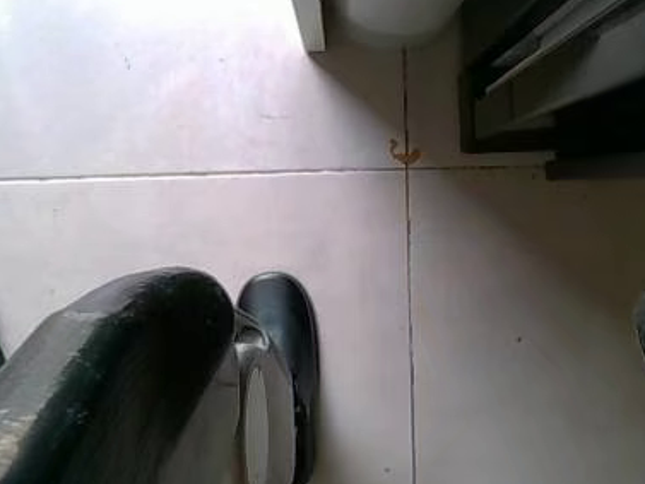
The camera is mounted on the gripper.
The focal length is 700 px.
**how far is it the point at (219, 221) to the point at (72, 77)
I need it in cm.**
17.8

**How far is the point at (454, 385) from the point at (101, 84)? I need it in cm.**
41.2

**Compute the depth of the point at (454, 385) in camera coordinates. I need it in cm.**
62.3

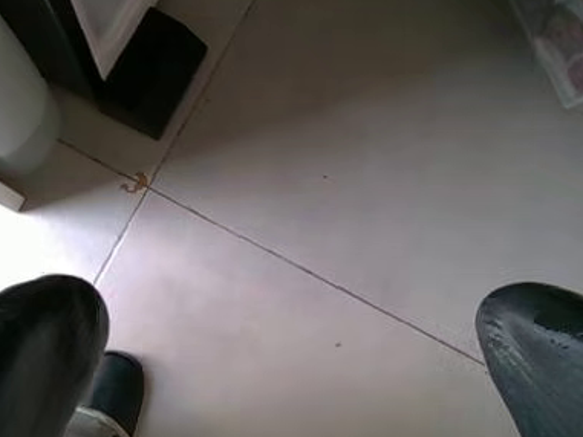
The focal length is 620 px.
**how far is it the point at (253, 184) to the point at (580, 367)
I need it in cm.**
56.6

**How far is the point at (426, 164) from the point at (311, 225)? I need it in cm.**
14.0

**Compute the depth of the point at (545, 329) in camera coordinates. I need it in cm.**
8.3

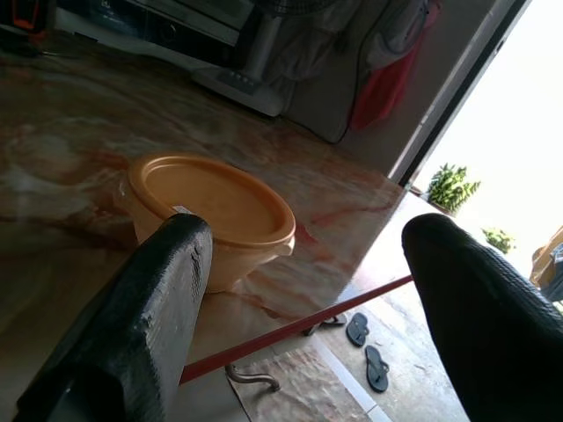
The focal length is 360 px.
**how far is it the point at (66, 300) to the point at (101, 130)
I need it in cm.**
26.5

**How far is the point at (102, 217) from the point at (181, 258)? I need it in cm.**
22.8

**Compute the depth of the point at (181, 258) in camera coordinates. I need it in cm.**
7.7

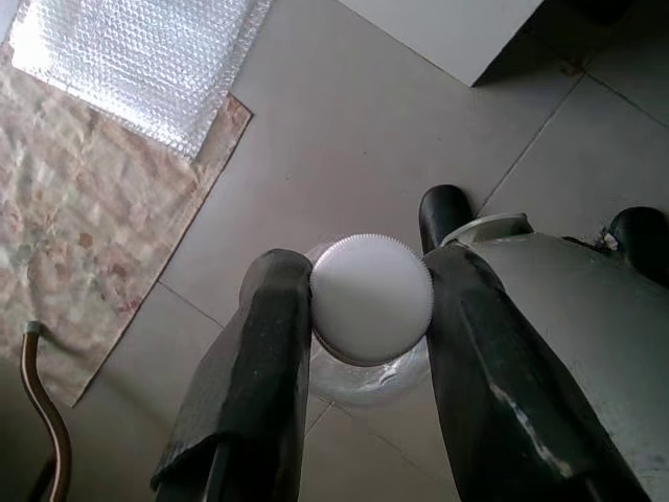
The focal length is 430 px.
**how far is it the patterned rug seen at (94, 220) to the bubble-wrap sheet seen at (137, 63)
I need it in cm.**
25.1

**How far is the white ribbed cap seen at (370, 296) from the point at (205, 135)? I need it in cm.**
57.2

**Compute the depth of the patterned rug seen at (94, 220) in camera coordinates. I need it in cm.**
66.6

